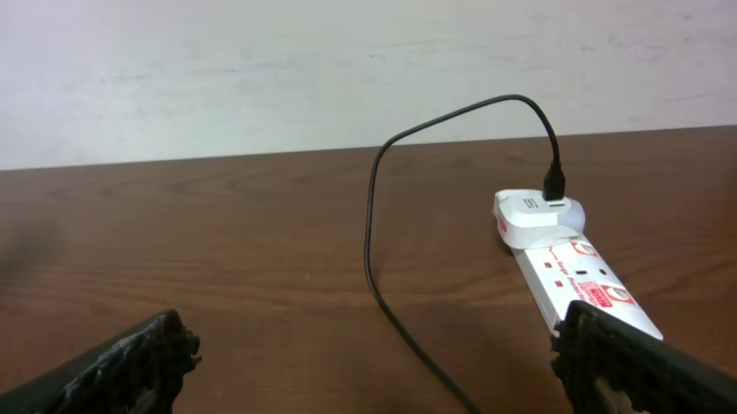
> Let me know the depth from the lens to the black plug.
Depth: 32.6 cm.
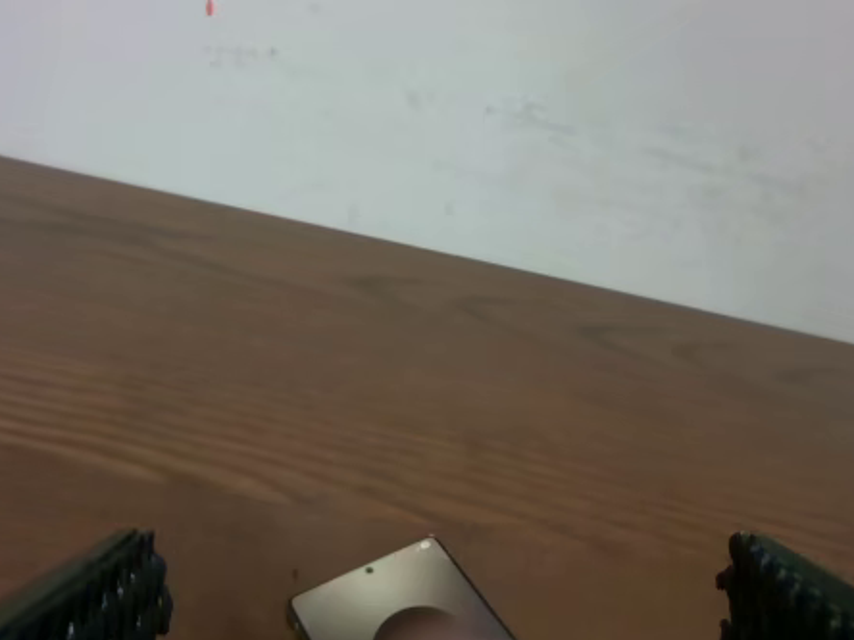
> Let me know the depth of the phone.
Depth: 25.9 cm.
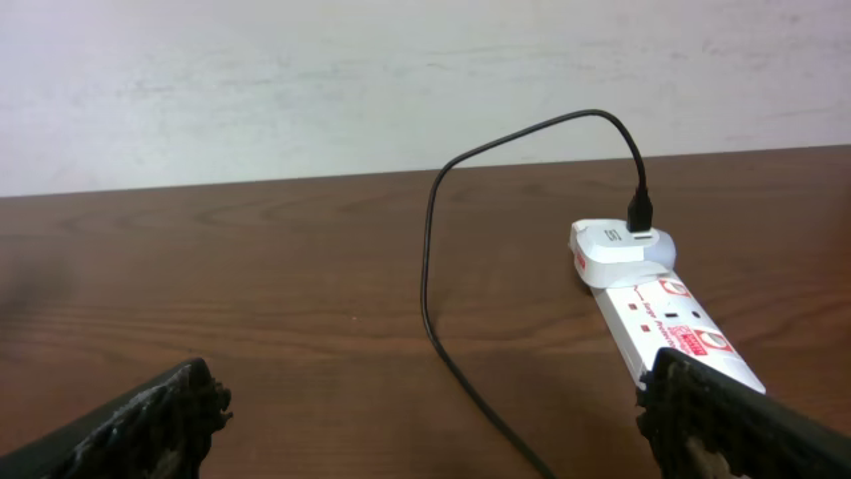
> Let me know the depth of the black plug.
Depth: 32.5 cm.
